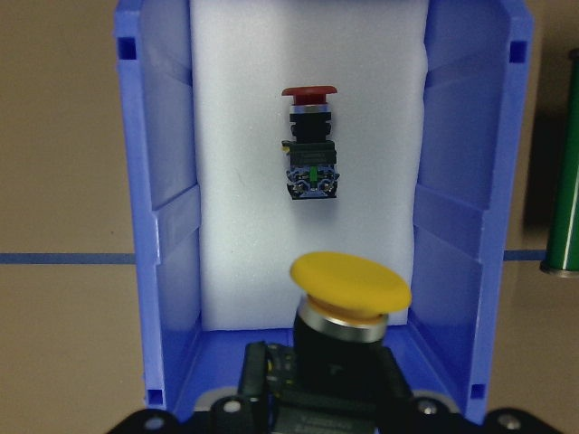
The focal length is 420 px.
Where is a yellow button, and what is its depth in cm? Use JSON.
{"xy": [350, 282], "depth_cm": 14.8}
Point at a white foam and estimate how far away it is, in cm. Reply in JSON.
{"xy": [256, 47], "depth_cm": 30.6}
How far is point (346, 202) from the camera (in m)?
0.332
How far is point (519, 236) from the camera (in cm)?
37.2
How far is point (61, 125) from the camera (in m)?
0.339
